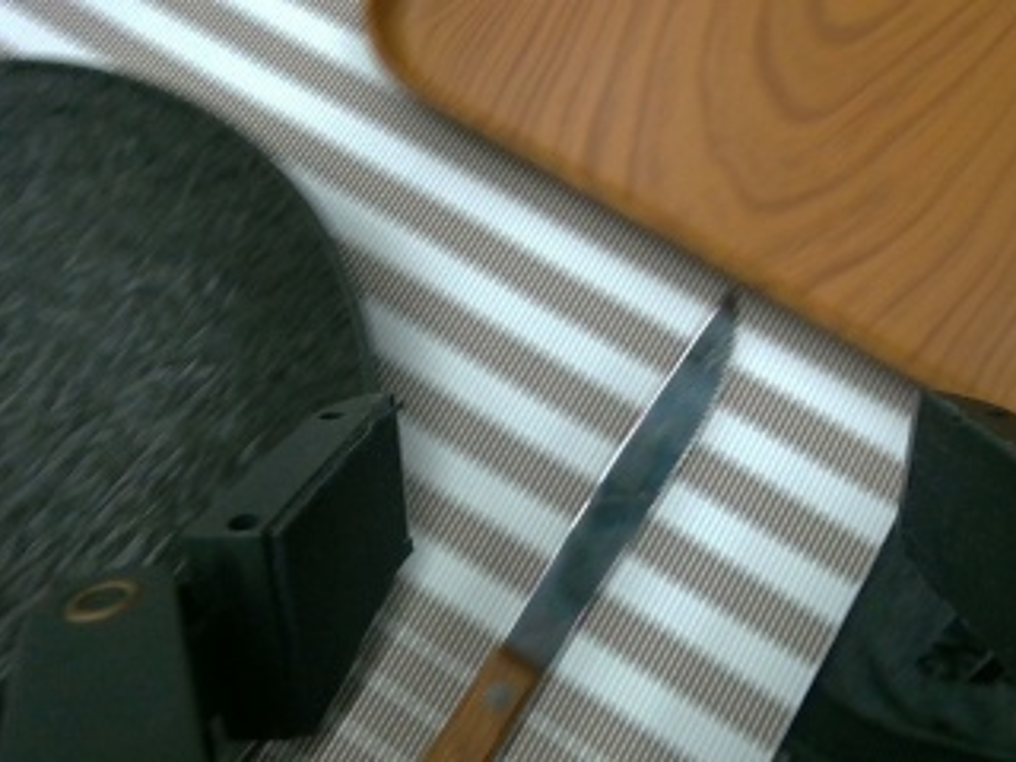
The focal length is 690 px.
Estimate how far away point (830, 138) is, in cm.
19.3
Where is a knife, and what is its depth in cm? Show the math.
Pixel: (627, 490)
Opposite edges: (575, 524), (621, 553)
Size in the image = √((621 - 575)² + (553 - 524)²) = 54 px
Actual size ≈ 1.4 cm
Depth = focal length · actual size / size in the image = 690 · 1.4 / 54 = 17.9 cm
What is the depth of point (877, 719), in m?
0.171
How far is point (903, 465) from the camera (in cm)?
18.4
